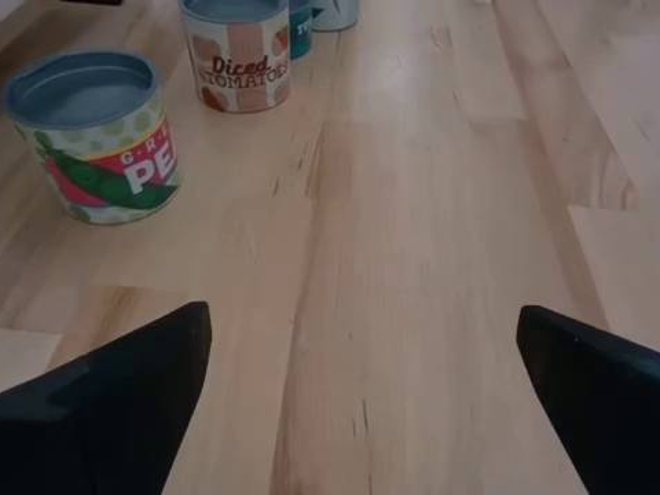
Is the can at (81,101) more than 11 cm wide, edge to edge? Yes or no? No
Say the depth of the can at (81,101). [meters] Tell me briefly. The z-distance from the camera to the can at (81,101) is 0.205 m.
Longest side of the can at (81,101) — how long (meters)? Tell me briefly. At its longest, the can at (81,101) measures roughly 0.083 m.
